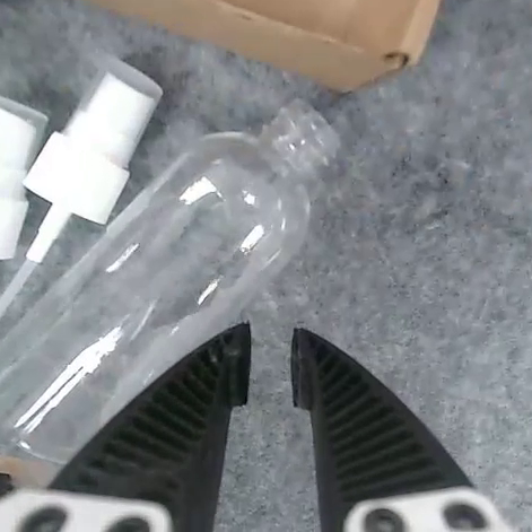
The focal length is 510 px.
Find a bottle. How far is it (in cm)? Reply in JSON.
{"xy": [174, 271], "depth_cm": 16.4}
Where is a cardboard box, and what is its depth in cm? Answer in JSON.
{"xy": [287, 37], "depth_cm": 11.9}
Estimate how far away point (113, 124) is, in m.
0.142
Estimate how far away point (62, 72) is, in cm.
14.9
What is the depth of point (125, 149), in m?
0.145
